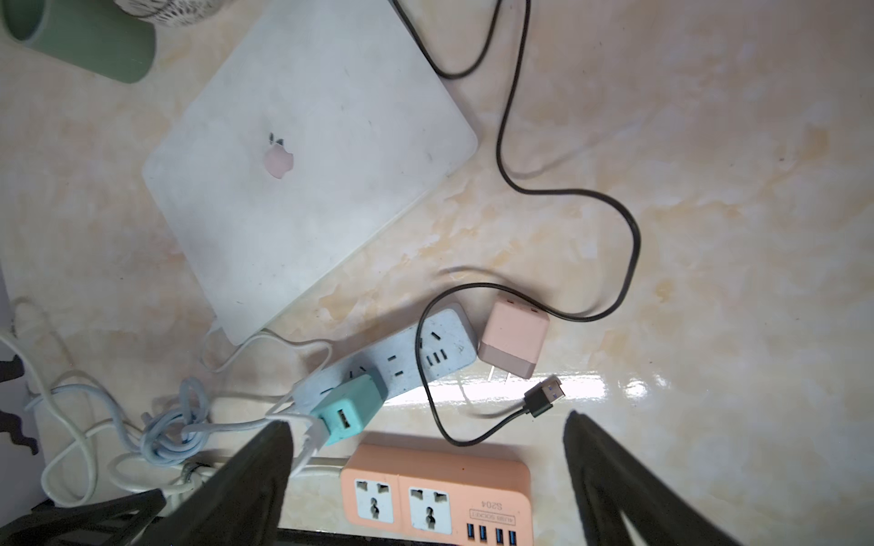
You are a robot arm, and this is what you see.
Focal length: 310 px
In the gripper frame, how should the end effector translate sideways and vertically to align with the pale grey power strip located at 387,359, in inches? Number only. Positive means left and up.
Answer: (1.4, -3.6)
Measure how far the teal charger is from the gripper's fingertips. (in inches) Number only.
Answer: 5.5
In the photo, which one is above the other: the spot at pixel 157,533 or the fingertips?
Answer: the fingertips
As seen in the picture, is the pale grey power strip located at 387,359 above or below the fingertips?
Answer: above
